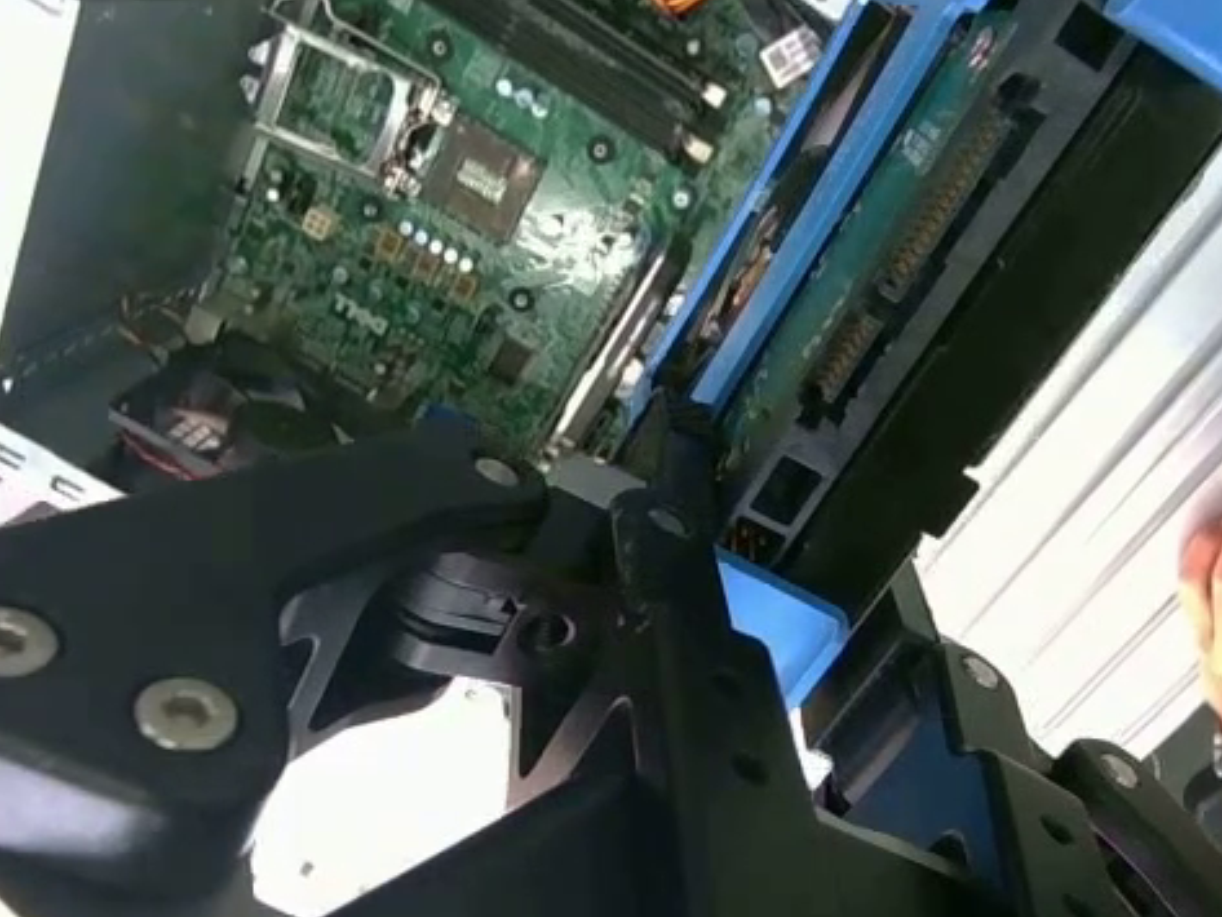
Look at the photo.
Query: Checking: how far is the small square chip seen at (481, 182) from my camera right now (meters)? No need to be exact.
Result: 0.44 m
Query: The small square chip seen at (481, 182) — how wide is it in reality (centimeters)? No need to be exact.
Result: 4 cm
